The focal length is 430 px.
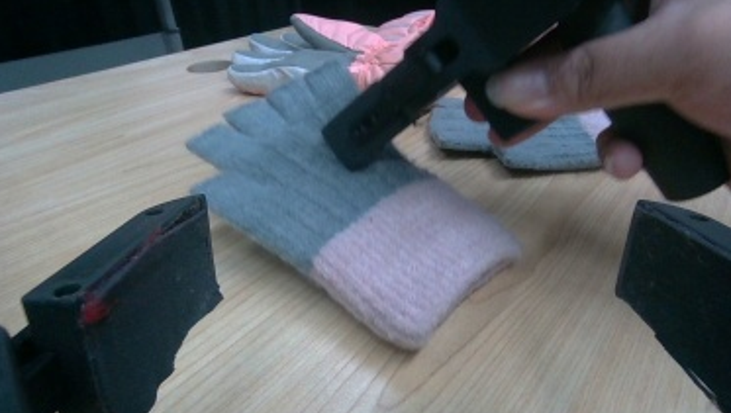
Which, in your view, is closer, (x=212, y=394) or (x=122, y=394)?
(x=122, y=394)

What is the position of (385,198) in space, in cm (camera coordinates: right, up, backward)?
(0.9, 0.4, -18.7)

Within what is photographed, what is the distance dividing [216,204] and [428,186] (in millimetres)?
94

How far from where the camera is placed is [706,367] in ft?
0.225

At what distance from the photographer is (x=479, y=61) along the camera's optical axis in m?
0.132

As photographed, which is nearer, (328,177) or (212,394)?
(212,394)

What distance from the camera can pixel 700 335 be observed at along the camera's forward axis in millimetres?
69

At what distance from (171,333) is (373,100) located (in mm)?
116

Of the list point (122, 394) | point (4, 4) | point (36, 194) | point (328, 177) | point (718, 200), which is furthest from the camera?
point (4, 4)

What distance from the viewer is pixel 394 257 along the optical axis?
0.170 metres

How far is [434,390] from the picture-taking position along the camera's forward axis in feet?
0.468

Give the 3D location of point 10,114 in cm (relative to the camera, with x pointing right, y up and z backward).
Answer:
(-30.0, 7.8, -36.4)

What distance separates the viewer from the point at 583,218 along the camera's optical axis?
218mm

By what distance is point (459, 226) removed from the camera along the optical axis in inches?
7.25

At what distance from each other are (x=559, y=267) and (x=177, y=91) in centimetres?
36.4

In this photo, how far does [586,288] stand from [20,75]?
5.291 feet

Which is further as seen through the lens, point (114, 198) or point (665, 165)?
point (114, 198)

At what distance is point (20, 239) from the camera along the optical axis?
0.218 meters

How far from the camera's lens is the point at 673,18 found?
12.3 cm

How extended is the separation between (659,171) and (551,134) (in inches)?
4.95

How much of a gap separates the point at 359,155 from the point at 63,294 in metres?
0.133

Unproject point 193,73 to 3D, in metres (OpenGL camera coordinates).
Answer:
(-0.180, 0.139, -0.445)

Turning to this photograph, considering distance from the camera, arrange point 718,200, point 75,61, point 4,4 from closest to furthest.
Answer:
point 718,200, point 4,4, point 75,61
